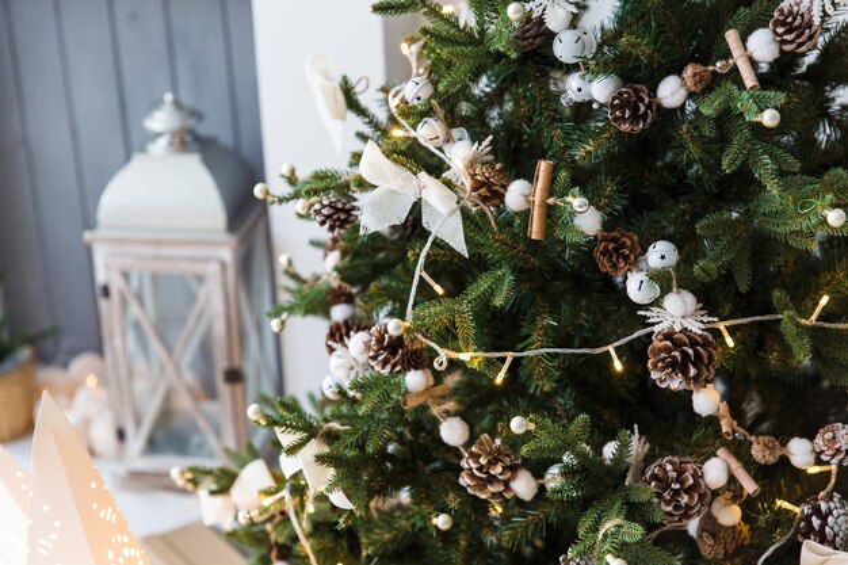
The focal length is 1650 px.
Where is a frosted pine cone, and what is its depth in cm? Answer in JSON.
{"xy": [679, 488], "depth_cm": 118.0}
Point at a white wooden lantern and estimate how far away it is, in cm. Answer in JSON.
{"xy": [183, 297], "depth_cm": 191.3}
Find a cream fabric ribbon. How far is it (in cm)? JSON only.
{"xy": [405, 195], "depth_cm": 121.0}
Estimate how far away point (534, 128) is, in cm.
123.9
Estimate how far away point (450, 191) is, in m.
1.20
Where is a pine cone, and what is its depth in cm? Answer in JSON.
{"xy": [682, 359], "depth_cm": 114.9}
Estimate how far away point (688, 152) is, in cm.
117.3
